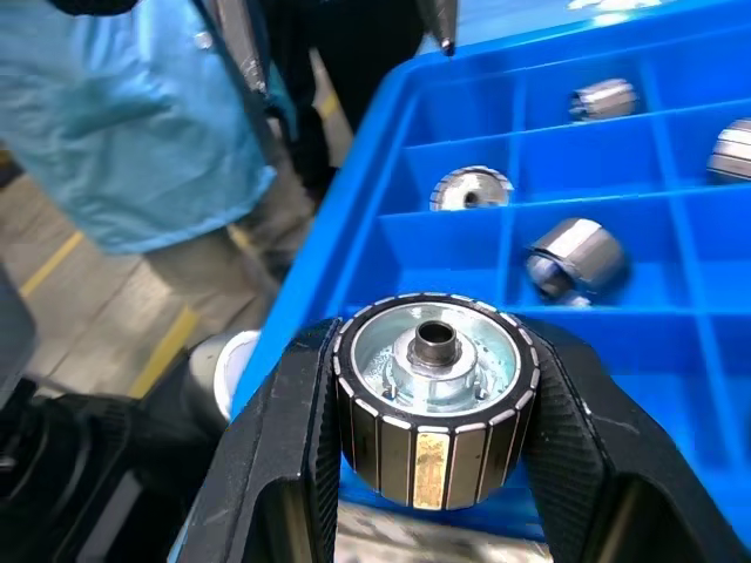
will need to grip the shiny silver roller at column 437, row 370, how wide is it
Approximately 31 millimeters

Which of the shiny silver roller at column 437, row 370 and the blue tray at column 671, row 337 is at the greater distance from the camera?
The blue tray

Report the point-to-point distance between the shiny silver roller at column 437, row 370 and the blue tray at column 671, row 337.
Approximately 90 millimeters

